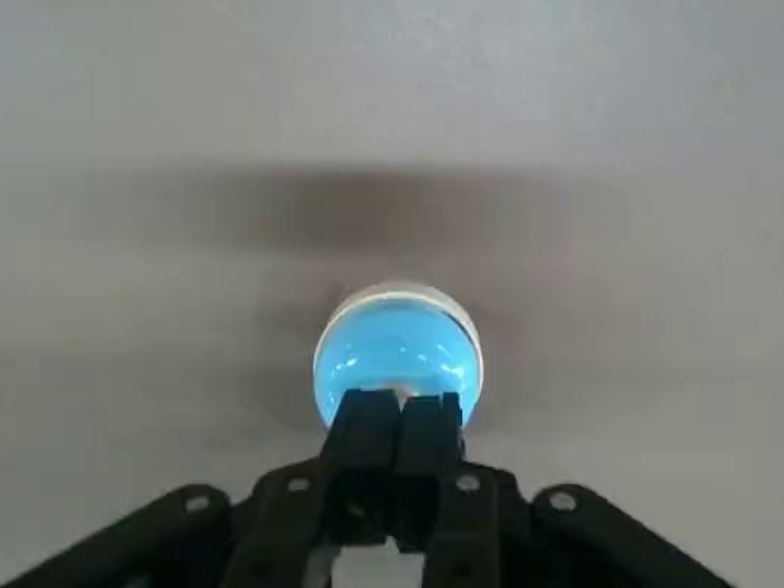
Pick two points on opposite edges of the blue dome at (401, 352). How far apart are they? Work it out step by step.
True span ≈ 5.9 cm
Endpoints: (313, 354), (481, 352)
Span in pixels = sqrt((481 - 313)^2 + (354 - 352)^2) = 168 px
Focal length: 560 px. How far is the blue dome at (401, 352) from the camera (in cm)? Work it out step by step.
Distance from the camera = focal length * true span / span in pixels = 560 * 5.9 / 168 = 19.7 cm
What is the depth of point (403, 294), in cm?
20.2
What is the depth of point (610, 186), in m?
0.203
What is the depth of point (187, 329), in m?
0.210
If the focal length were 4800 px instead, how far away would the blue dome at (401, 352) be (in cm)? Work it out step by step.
Distance from the camera = focal length * true span / span in pixels = 4800 * 5.9 / 168 = 168.6 cm
